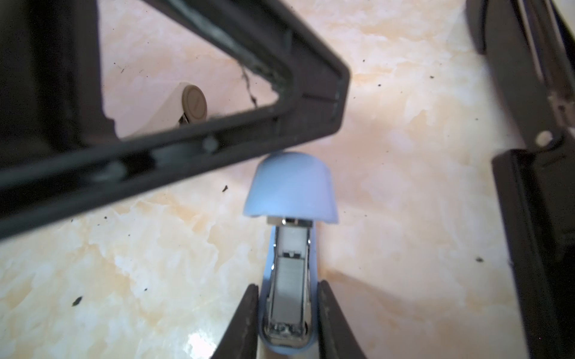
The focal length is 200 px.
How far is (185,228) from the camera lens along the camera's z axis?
0.127 meters

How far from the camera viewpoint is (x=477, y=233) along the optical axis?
0.096m

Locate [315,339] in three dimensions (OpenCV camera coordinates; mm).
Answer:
(9, 46, 62)

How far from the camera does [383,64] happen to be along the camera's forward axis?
5.89 inches

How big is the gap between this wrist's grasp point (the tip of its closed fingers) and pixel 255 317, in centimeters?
2.2

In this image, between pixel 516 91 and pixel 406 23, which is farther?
pixel 406 23

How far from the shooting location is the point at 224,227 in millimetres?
122

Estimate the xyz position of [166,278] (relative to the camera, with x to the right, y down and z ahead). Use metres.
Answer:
(-0.069, 0.053, 0.116)

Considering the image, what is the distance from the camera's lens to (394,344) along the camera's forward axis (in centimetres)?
8.6

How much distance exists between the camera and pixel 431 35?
15.2cm

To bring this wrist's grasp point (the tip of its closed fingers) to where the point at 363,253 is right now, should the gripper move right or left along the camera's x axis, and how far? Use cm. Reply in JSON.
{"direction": "right", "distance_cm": 4.0}

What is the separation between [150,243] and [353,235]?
0.404ft

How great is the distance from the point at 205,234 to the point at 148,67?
19.1 centimetres

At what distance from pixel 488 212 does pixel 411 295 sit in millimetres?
55

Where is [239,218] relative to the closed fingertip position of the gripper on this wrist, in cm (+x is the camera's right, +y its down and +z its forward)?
(-2.7, -2.8, 2.8)

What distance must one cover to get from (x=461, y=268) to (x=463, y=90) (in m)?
0.104

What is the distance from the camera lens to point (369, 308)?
0.092 m

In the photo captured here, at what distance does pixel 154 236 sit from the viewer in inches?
5.06

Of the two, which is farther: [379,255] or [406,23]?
[406,23]

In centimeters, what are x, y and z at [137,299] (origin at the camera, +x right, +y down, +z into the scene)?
(-8.5, 6.4, 11.4)

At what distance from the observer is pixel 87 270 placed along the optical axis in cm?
12.8

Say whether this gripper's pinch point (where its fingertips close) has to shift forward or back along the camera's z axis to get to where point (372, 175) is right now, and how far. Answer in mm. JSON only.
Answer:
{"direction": "forward", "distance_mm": 23}

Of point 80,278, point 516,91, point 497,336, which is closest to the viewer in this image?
point 497,336

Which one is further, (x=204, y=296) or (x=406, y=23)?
(x=406, y=23)

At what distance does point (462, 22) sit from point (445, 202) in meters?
0.140

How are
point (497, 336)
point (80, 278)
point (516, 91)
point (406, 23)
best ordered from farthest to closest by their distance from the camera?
point (406, 23), point (80, 278), point (516, 91), point (497, 336)

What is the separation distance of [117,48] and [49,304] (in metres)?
0.250
